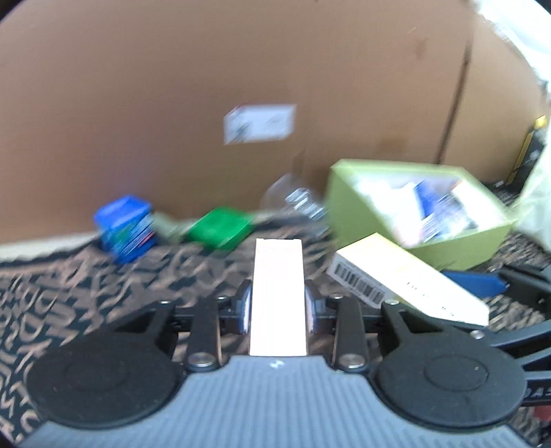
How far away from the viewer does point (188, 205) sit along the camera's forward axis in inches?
12.47

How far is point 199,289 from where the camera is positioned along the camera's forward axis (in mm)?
267

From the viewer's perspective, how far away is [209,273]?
0.941ft

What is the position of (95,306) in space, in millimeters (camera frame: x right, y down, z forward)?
(-198, 89, 220)

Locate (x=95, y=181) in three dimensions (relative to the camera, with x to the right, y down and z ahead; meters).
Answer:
(-0.219, -0.053, 0.251)

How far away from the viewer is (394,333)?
0.07 metres

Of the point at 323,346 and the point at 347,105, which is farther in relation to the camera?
the point at 347,105

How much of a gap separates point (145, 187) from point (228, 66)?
0.559 ft

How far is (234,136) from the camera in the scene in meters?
0.28

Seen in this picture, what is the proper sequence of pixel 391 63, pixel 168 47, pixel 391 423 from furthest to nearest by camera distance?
pixel 391 63 > pixel 168 47 > pixel 391 423

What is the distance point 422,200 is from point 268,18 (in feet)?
1.06

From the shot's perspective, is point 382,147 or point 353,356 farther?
point 382,147

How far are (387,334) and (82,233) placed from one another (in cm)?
36.9

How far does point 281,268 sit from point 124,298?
205 mm

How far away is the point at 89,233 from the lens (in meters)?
0.29

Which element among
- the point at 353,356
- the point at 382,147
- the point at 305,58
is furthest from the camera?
the point at 382,147

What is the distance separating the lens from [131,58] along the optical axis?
0.615ft

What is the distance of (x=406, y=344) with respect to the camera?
6.3 centimetres

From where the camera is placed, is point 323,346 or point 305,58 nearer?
point 323,346

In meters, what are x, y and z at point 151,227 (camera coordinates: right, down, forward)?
(-0.160, 0.003, 0.301)

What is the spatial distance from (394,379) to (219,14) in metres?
0.30

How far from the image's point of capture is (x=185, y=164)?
0.929ft

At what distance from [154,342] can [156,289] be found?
0.710 ft
